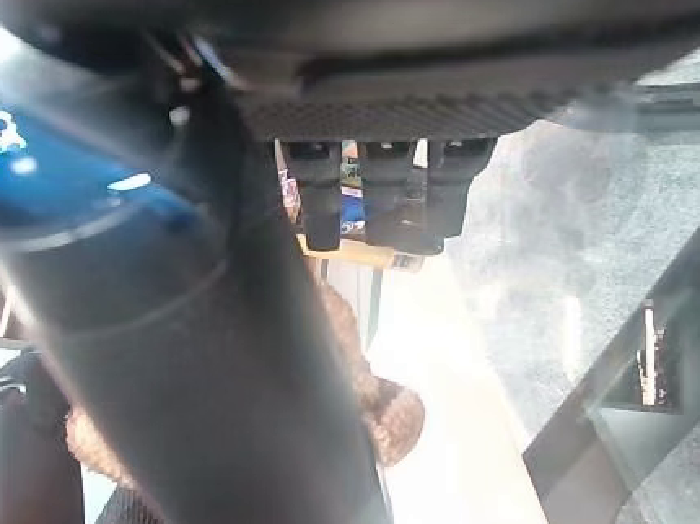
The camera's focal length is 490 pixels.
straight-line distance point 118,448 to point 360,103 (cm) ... 5.8
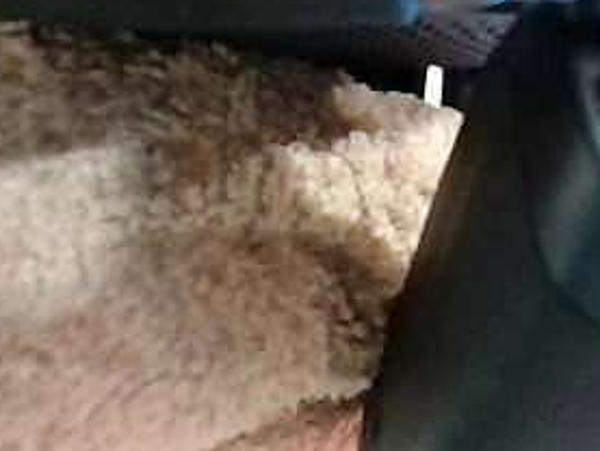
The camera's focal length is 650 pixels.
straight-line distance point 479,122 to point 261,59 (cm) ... 2.6
